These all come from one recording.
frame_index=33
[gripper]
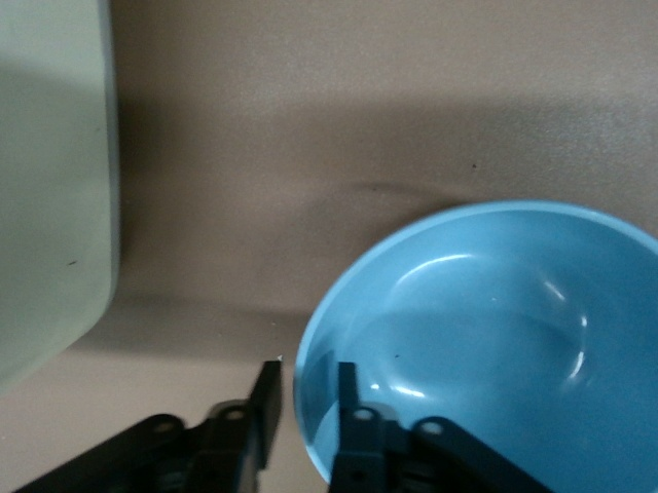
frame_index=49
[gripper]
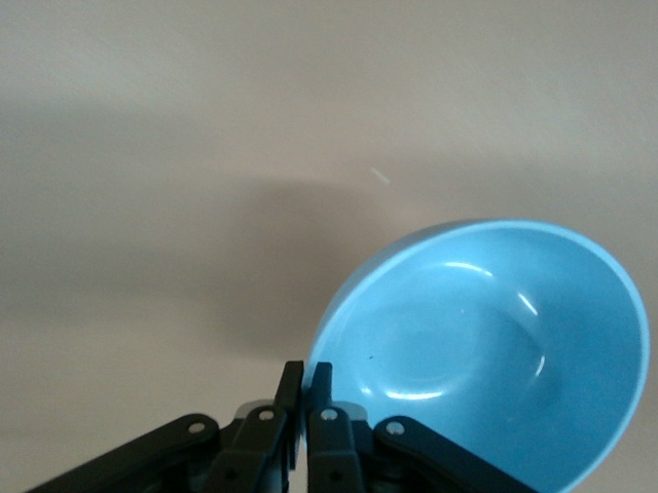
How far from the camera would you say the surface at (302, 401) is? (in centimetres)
14.3
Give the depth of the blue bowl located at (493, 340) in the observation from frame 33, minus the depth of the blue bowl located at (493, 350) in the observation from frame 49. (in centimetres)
-2.8
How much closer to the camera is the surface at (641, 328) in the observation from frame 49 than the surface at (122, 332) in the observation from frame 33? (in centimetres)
3.7
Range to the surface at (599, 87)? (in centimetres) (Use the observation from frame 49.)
25.1
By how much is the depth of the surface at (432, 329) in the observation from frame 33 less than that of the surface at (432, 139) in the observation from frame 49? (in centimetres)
9.6
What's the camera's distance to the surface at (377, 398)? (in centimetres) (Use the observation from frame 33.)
16.4
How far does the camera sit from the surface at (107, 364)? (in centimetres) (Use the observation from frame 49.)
28.9
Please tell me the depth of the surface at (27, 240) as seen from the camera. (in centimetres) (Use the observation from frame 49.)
25.9
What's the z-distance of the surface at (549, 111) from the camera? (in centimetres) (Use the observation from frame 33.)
14.9
